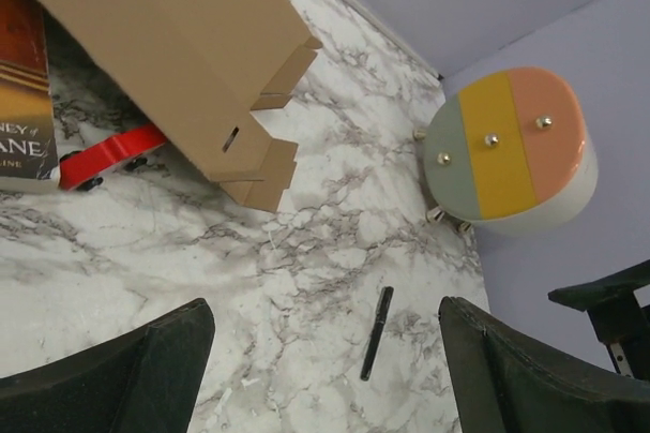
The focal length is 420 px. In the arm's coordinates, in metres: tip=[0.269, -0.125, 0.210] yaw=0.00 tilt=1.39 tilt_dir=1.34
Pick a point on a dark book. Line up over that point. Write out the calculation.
Dark book: at (29, 165)
Spot straight below the gripper: (92, 362)
Gap right in the picture ≈ -0.067 m
Gap up in the picture ≈ 0.101 m
Picture right, in the arm's axes = (cos(yaw), sin(yaw)) = (cos(0.00), sin(0.00)) = (1.000, 0.000)
Picture up, in the arm's axes = (-sin(yaw), cos(yaw)) = (0.000, 1.000)
Move = gap right × picture right + gap up × picture up = -0.067 × (1.000, 0.000) + 0.101 × (0.000, 1.000) = (-0.067, 0.101) m
Target = tip + move = (0.269, -0.125) + (-0.067, 0.101) = (0.202, -0.024) m
Length of the move = √((-0.067)² + 0.101²) = 0.121 m
Already lined up (within 0.02 m)? 0.121 ≥ 0.02, so no
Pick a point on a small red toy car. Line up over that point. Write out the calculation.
Small red toy car: at (81, 167)
Spot straight below the gripper: (92, 362)
Gap right in the picture ≈ -0.043 m
Gap up in the picture ≈ 0.111 m
Picture right, in the arm's axes = (cos(yaw), sin(yaw)) = (cos(0.00), sin(0.00)) = (1.000, 0.000)
Picture up, in the arm's axes = (-sin(yaw), cos(yaw)) = (0.000, 1.000)
Move = gap right × picture right + gap up × picture up = -0.043 × (1.000, 0.000) + 0.111 × (0.000, 1.000) = (-0.043, 0.111) m
Target = tip + move = (0.269, -0.125) + (-0.043, 0.111) = (0.226, -0.014) m
Length of the move = √((-0.043)² + 0.111²) = 0.119 m
Already lined up (within 0.02 m)? 0.119 ≥ 0.02, so no
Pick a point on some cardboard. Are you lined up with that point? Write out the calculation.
Cardboard: at (200, 58)
Spot straight below the gripper: (92, 362)
Gap right in the picture ≈ 0.030 m
Gap up in the picture ≈ 0.281 m
Picture right, in the arm's axes = (cos(yaw), sin(yaw)) = (cos(0.00), sin(0.00)) = (1.000, 0.000)
Picture up, in the arm's axes = (-sin(yaw), cos(yaw)) = (0.000, 1.000)
Move = gap right × picture right + gap up × picture up = 0.030 × (1.000, 0.000) + 0.281 × (0.000, 1.000) = (0.030, 0.281) m
Target = tip + move = (0.269, -0.125) + (0.030, 0.281) = (0.299, 0.156) m
Length of the move = √(0.030² + 0.281²) = 0.283 m
Lined up (within 0.02 m)? 0.283 ≥ 0.02, so no
